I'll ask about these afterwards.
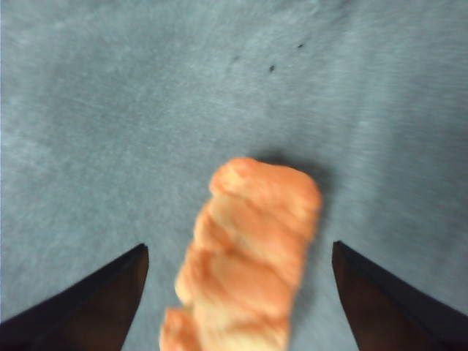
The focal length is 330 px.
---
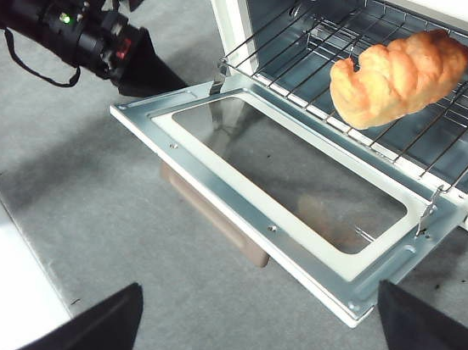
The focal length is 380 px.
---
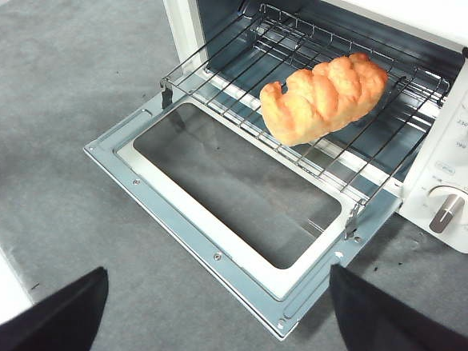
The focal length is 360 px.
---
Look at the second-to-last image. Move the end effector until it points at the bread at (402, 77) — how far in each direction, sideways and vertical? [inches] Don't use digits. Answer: Four inches to the right, then two inches up.
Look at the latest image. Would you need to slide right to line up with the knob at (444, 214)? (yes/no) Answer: Yes.
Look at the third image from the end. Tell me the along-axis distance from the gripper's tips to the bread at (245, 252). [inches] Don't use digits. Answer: One inch.
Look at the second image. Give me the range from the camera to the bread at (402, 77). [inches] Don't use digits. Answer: Eleven inches.
